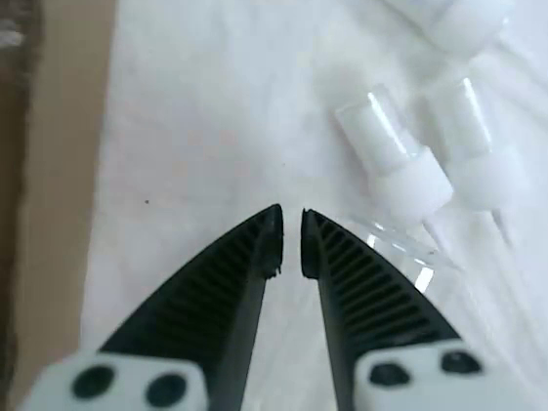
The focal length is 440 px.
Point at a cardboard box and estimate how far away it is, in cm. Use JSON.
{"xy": [68, 89], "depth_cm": 14.5}
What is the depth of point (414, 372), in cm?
7.6
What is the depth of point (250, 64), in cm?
15.2
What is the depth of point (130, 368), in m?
0.075
